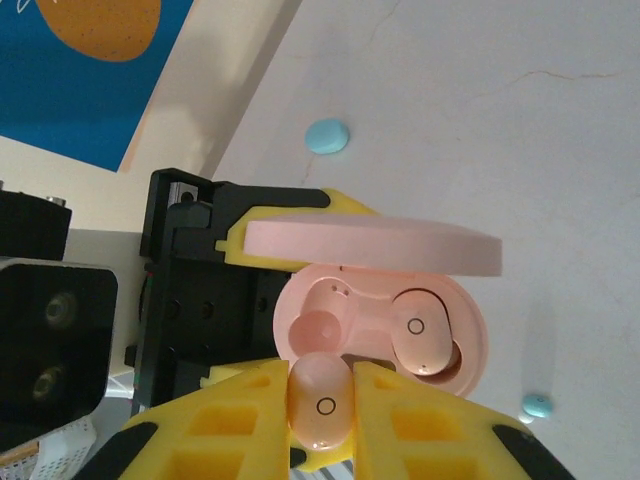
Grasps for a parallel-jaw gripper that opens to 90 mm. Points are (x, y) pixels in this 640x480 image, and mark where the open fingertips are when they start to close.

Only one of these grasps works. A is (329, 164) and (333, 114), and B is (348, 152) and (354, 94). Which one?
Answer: A

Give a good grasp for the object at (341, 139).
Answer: [[324, 166], [336, 113]]

